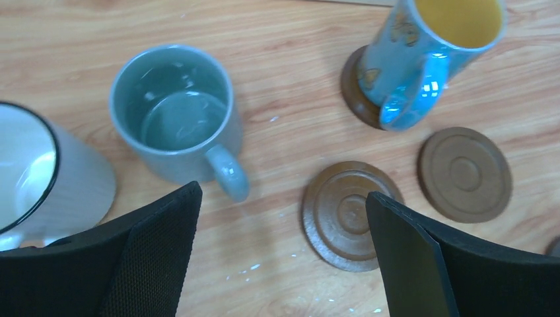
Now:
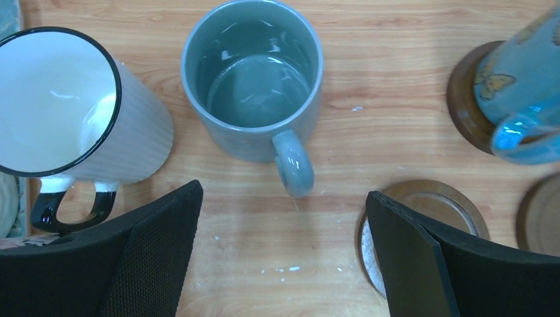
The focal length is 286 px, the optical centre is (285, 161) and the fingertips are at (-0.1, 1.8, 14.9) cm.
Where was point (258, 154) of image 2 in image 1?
[197, 174]
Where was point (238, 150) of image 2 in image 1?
[178, 174]
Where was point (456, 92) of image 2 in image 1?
[348, 88]
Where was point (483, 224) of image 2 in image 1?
[394, 185]
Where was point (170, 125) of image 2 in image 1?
[110, 170]
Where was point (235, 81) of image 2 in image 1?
[162, 118]
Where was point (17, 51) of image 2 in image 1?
out of view
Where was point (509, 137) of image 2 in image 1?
[392, 114]
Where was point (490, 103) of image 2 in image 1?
[374, 91]
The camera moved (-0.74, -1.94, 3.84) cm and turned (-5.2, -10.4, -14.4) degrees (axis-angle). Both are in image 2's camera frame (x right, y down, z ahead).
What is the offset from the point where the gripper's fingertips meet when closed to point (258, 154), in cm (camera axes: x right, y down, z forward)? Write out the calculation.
In image 1: (197, 174)
Lens distortion: small
Without the rotation = (197, 174) rotated by (5.2, 10.4, 14.4) degrees = (253, 133)
Disparity in y = 133 - 154 = -21 px
Pixels from centre = 133 - 161 = -28 px
Depth = (focal length * move down - pixels from centre * move ahead) / disparity = (286 * (-1.94) - (-28) * 3.84) / (-21) = (-554.84 - (-107.52)) / (-21) = -447.32 / (-21) = 21.3 cm
Right of the camera = (x - centre x) * depth / focal length = (258 - 285) * 21.3 / 286 = -2.0 cm
Down from the camera = (y - centre y) * depth / focal length = (154 - 161) * 21.3 / 286 = -0.5 cm
From the fingertips = (right, down, depth) - fingertips = (-2.0, -0.5, 21.3) - (-0.1, 1.8, 14.9) = (-1.9, -2.3, 6.4) cm
Is that point where the fingertips would close? no
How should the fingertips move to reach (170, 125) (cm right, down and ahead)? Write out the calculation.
In image 1: (110, 170)
Lens distortion: small
Without the rotation = (110, 170) rotated by (5.2, 10.4, 14.4) degrees = (179, 110)
Disparity in y = 110 - 125 = -15 px
Pixels from centre = 110 - 161 = -51 px
Depth = (focal length * move down - pixels from centre * move ahead) / disparity = (286 * (-1.94) - (-51) * 3.84) / (-15) = (-554.84 - (-195.84)) / (-15) = -359 / (-15) = 23.9 cm
Right of the camera = (x - centre x) * depth / focal length = (170 - 285) * 23.9 / 286 = -9.6 cm
Down from the camera = (y - centre y) * depth / focal length = (125 - 161) * 23.9 / 286 = -3.0 cm
From the fingertips = (right, down, depth) - fingertips = (-9.6, -3.0, 23.9) - (-0.1, 1.8, 14.9) = (-9.5, -4.8, 9.0) cm
Is that point where the fingertips would close? no
